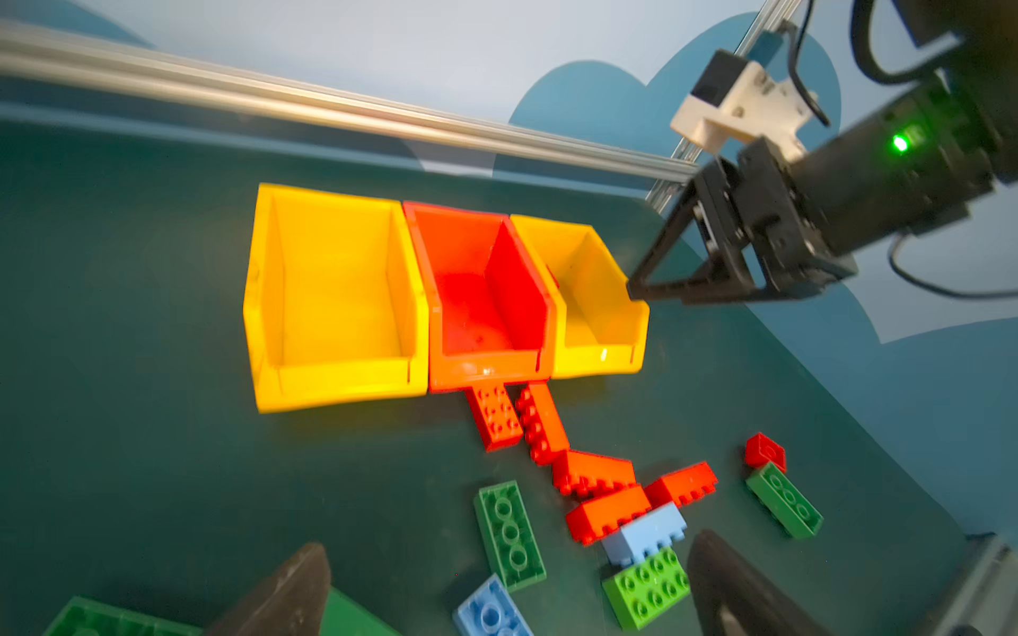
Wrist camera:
Going straight to the green lego at pixel (x=797, y=515) from the green brick at pixel (x=507, y=533), does the wrist move toward the image's right or left side?
A) right
B) left
A)
If I add a logo on one half, which half makes it overlap the green lego at pixel (x=797, y=515), right or left?
A) left
B) right
B)
